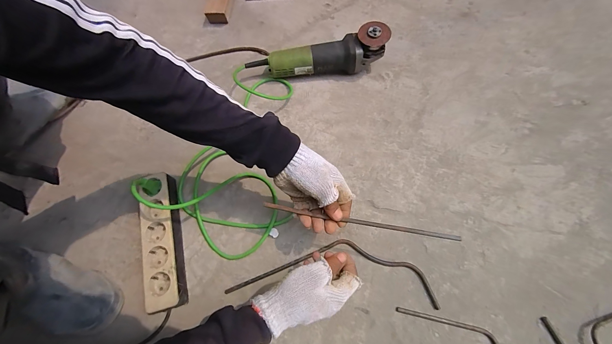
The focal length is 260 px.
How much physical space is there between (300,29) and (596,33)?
2.482 feet

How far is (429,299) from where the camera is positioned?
462 mm

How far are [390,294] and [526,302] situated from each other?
232mm

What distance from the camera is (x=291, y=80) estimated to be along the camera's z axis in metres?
0.661

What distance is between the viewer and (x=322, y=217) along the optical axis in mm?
400

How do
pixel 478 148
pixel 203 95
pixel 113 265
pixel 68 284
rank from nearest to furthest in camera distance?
pixel 203 95 → pixel 68 284 → pixel 113 265 → pixel 478 148

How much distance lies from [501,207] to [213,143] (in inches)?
21.40

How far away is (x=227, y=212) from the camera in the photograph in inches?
20.91

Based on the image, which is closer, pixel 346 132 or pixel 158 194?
pixel 158 194

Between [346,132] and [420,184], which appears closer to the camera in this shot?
[420,184]

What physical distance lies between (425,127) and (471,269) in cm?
29.8

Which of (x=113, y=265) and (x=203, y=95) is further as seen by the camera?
(x=113, y=265)

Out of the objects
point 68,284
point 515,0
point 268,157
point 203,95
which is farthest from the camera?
point 515,0

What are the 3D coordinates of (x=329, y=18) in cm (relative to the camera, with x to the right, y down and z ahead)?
(6.7, -43.0, 73.7)

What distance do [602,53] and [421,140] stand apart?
0.535 m

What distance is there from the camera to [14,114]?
550 mm

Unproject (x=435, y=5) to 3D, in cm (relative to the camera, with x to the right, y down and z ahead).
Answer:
(36.5, -47.0, 74.6)

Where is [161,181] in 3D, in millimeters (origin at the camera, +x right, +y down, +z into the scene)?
(-286, 20, 523)

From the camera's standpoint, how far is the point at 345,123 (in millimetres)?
601

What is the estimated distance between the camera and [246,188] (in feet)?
1.812

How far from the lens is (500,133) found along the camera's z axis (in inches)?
22.75

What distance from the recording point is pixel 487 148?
56.5 centimetres

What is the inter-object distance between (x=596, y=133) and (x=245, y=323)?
791 millimetres
